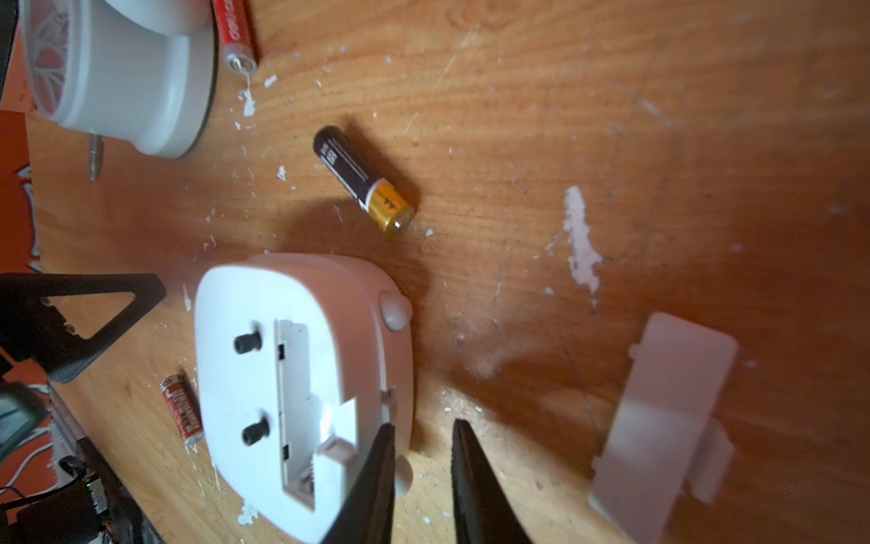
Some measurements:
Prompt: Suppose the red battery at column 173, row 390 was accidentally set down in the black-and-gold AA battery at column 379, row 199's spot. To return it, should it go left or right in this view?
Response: Left

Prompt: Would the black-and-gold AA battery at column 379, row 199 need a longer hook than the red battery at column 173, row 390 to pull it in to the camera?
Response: No

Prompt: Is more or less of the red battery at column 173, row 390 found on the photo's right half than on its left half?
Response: Less

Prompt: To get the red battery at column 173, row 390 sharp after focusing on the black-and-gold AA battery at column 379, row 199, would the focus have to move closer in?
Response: No

